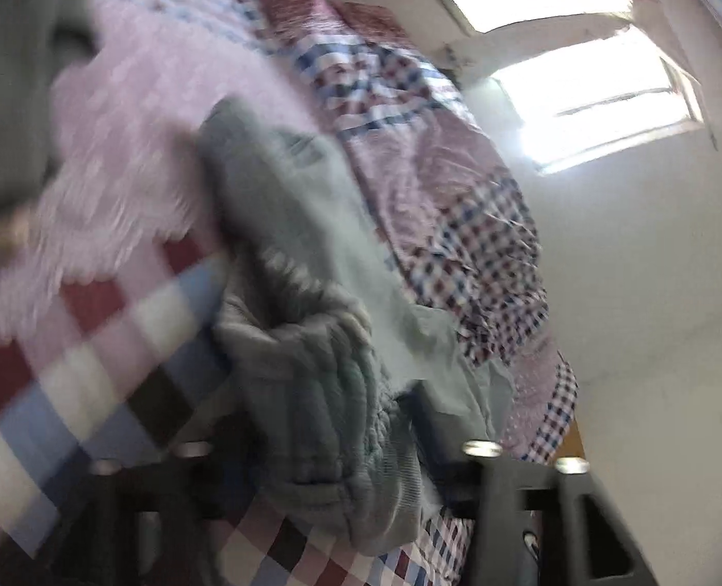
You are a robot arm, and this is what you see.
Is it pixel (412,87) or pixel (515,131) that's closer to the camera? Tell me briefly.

Looking at pixel (412,87) and pixel (515,131), the camera sits closer to pixel (412,87).

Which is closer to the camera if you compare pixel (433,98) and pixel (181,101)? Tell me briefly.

Weighing pixel (433,98) against pixel (181,101) for camera distance, the nearer is pixel (181,101).

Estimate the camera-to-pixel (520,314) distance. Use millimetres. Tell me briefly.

In camera coordinates, pixel (520,314) has a depth of 903 millimeters.

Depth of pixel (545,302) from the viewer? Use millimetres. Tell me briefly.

Pixel (545,302) sits 998 millimeters from the camera.

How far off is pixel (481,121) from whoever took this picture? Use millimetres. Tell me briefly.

The distance between the lens and pixel (481,121) is 1003 millimeters.

